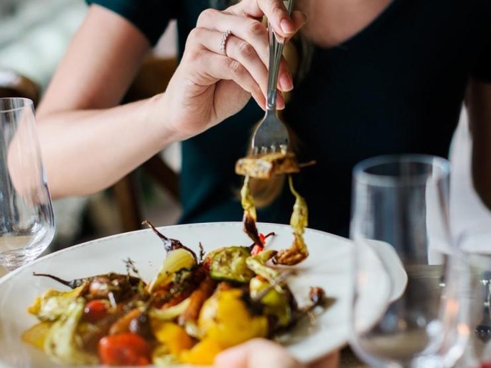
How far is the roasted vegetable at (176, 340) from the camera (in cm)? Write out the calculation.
Opposite edges: (161, 322), (183, 350)
Actual span ≈ 2.9 cm
Span in pixels = √((183 - 161)² + (350 - 322)²) = 36 px
Focal length ≈ 750 px
Distance = focal length × actual span / span in pixels = 750 × 2.9 / 36 = 60.4 cm
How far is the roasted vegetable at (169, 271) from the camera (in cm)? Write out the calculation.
Opposite edges: (148, 290), (195, 256)
Actual span ≈ 5.5 cm
Span in pixels = √((195 - 148)² + (290 - 256)²) = 58 px
Distance = focal length × actual span / span in pixels = 750 × 5.5 / 58 = 71.1 cm
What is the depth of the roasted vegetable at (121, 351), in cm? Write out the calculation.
Opposite edges: (98, 349), (151, 349)
Actual span ≈ 4.2 cm
Span in pixels = 151 - 98 = 53 px
Distance = focal length × actual span / span in pixels = 750 × 4.2 / 53 = 59.4 cm
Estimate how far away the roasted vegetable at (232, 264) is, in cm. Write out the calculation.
Opposite edges: (208, 271), (253, 272)
Actual span ≈ 4.3 cm
Span in pixels = √((253 - 208)² + (272 - 271)²) = 45 px
Distance = focal length × actual span / span in pixels = 750 × 4.3 / 45 = 71.7 cm
